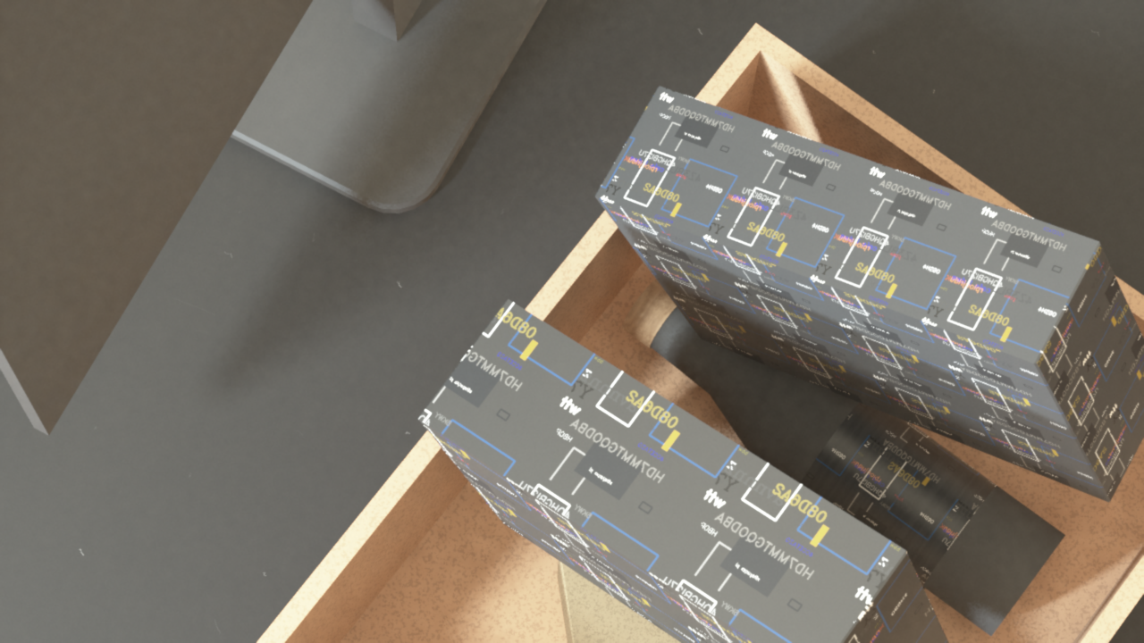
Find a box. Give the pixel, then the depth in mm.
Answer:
(887,288), 1296 mm

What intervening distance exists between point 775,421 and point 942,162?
146 millimetres

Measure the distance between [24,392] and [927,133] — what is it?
1.612 ft

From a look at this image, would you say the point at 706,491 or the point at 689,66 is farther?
the point at 689,66

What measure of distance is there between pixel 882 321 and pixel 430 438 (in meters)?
0.22

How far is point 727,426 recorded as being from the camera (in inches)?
60.10

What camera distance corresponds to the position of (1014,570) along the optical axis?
1447mm

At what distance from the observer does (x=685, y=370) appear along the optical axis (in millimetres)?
1500

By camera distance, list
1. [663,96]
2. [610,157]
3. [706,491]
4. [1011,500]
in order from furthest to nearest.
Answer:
[610,157] > [1011,500] > [663,96] > [706,491]

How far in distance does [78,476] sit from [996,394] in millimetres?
467

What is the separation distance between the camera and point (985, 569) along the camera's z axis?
57.06 inches

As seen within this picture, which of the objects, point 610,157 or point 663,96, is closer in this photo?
point 663,96

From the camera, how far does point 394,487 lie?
139.4cm

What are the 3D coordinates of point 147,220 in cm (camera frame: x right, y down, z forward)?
(-19.2, -4.6, 140.4)

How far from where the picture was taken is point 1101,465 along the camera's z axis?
1.36 metres

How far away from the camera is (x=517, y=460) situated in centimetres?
131.5

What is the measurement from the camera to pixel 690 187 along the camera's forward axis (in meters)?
1.35

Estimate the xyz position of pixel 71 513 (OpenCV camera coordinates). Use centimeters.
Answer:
(-24.4, 9.3, 151.1)
